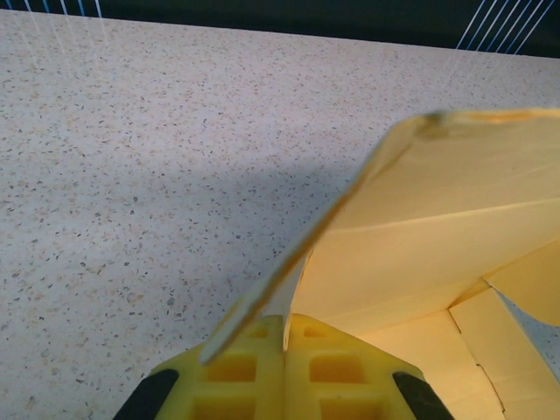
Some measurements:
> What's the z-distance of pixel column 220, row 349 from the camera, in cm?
7.1 cm
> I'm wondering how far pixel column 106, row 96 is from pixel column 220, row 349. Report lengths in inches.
12.1 in
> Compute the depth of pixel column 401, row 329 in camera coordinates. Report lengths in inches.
8.5 in
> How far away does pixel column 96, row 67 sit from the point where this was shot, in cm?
33.0 cm
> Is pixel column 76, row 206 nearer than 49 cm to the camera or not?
yes
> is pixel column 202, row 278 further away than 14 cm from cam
yes
